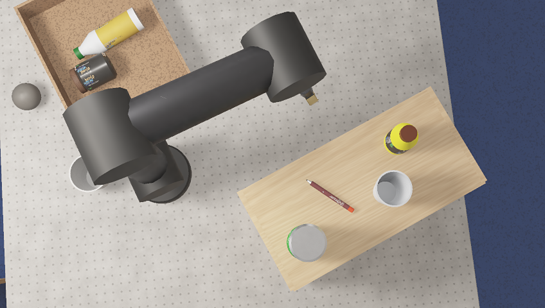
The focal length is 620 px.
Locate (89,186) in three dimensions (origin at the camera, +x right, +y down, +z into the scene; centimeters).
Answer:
(-44.0, 7.8, 149.4)

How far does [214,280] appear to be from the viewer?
1485 millimetres

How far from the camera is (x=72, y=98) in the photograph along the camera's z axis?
1.54m

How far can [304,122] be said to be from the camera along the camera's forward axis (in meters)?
1.54

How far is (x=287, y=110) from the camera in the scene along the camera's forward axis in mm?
1544

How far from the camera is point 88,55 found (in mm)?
1555

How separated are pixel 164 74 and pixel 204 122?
0.517 feet

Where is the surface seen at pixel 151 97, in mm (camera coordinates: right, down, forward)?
(-190, -89, 977)

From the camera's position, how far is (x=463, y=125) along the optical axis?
2444 millimetres

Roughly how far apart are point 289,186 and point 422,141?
0.28 m

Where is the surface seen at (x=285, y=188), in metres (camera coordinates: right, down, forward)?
(0.025, 0.068, 1.204)

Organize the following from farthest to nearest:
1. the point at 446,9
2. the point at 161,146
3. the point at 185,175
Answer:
1. the point at 446,9
2. the point at 185,175
3. the point at 161,146

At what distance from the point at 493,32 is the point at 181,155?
5.161 feet

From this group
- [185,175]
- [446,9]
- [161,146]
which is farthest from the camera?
[446,9]

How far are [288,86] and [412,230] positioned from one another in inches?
25.28

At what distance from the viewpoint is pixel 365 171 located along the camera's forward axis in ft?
3.97

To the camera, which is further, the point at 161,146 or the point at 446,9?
the point at 446,9

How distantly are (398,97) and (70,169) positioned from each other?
2.648 feet

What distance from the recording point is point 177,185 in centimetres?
138.7

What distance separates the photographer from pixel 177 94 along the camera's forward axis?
980 mm

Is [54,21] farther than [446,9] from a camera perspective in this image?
No

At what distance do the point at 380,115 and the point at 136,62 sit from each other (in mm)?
659
